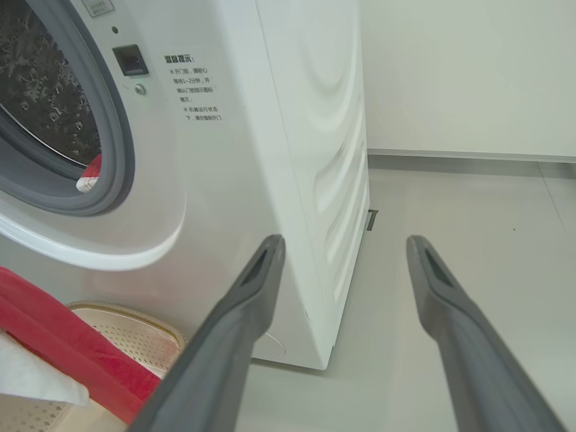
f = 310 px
[request] How far away from the viewer does the spot at (262, 266) sit?
a: 14.2 centimeters
b: 20.8 centimeters
c: 9.6 centimeters
[reply] c
[request] What distance separates the spot at (106, 389) from the spot at (183, 216)?
a: 14.2 centimeters
b: 22.5 centimeters
c: 8.9 centimeters
d: 5.6 centimeters
[reply] b
[request] I need to know which of the spot at (183, 216) and the spot at (508, 270) is farther from the camera.
a: the spot at (183, 216)
b: the spot at (508, 270)
[reply] b
[request] Estimate the camera's range to the spot at (106, 389).
a: 59.7 centimeters
b: 36.2 centimeters
c: 98.3 centimeters
d: 162.0 centimeters
[reply] b
[request] The spot at (36, 393) and the spot at (173, 269): which of them is farther from the lens?
a: the spot at (173, 269)
b: the spot at (36, 393)
[reply] a
[request] Find the distance between the spot at (420, 6) and the camera.
a: 65.0 centimeters
b: 107.3 centimeters
[reply] a
